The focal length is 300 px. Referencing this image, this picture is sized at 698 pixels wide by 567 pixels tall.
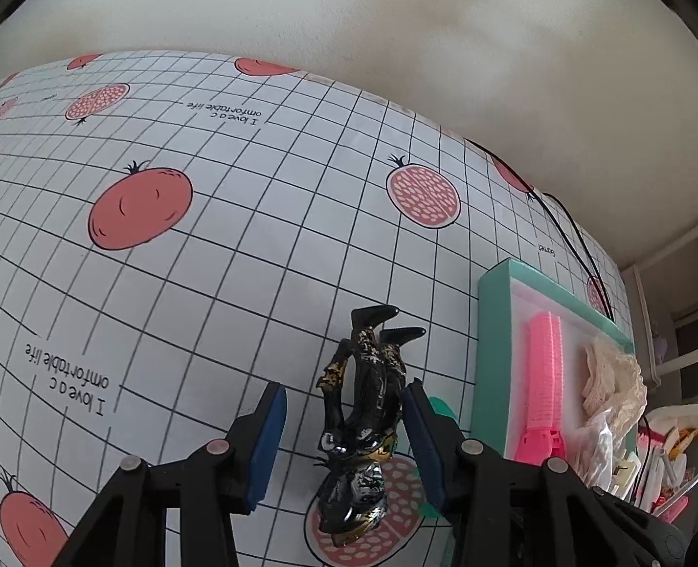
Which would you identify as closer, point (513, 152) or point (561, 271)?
point (561, 271)

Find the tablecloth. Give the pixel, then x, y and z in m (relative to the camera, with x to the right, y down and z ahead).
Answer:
(226, 271), at (-0.063, -0.007, 0.147)

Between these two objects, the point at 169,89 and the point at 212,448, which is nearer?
the point at 212,448

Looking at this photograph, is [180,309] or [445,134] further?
[445,134]

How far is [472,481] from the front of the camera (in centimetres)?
6.0

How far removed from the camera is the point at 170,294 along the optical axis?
132mm

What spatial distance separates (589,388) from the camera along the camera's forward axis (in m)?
0.177

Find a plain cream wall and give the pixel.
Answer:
(441, 51)

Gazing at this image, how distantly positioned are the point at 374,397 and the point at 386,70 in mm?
357

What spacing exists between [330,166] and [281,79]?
0.434 feet

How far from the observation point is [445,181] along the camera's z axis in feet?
0.777

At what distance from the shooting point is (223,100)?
0.674 feet

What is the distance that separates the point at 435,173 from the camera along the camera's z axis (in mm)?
236

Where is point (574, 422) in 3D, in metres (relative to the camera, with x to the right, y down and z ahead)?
(0.186, 0.106, 0.174)

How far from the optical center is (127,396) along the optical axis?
105 millimetres

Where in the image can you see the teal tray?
[490,349]

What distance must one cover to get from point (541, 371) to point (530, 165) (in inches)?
12.26

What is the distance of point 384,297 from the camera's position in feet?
0.553

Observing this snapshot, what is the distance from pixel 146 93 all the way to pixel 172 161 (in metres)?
0.121

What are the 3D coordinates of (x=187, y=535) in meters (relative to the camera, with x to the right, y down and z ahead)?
(-0.033, 0.050, 0.038)
